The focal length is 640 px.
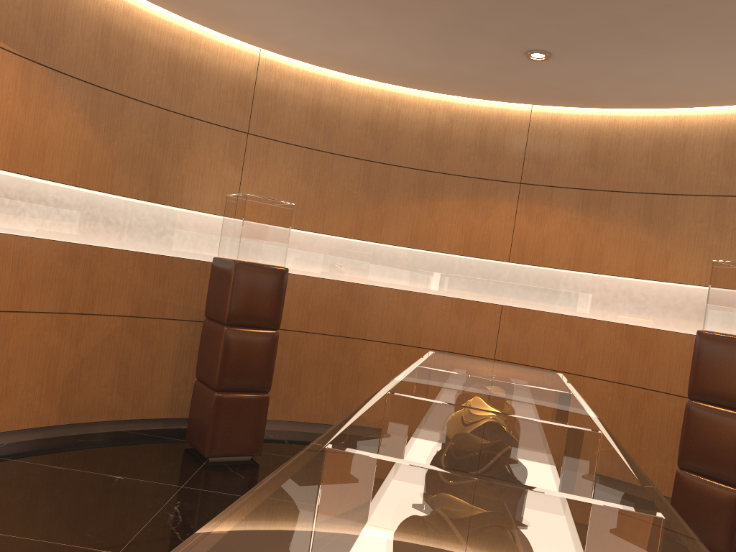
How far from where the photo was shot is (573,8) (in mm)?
3848

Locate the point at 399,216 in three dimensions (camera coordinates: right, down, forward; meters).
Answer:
(0.30, -0.56, 6.02)

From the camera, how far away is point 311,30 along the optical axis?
15.9 feet

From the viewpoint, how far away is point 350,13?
14.5 feet

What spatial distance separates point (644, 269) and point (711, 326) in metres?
1.17

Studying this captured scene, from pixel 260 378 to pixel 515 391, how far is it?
308 centimetres

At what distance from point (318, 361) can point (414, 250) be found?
4.50 ft

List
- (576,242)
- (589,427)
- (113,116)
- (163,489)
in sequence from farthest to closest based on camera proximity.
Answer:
1. (576,242)
2. (113,116)
3. (163,489)
4. (589,427)

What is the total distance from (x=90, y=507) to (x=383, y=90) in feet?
13.8

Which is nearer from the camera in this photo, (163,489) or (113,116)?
(163,489)

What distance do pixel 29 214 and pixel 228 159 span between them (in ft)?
5.53

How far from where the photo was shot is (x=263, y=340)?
4.83m

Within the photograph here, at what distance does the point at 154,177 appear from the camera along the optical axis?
16.6 feet

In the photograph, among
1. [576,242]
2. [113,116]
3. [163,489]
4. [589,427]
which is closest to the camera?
[589,427]

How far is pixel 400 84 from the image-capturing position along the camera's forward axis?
5.84 metres

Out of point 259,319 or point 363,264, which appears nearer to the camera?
point 259,319

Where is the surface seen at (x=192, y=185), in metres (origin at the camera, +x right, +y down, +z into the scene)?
(-1.45, -0.75, 5.28)

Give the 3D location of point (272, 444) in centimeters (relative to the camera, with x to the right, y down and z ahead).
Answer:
(-81, 143, 539)

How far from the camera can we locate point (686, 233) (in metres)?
5.32

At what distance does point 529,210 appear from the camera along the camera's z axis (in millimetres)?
5924

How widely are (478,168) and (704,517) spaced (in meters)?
3.39

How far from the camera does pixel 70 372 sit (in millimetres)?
4712

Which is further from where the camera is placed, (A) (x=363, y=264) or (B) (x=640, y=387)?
(A) (x=363, y=264)
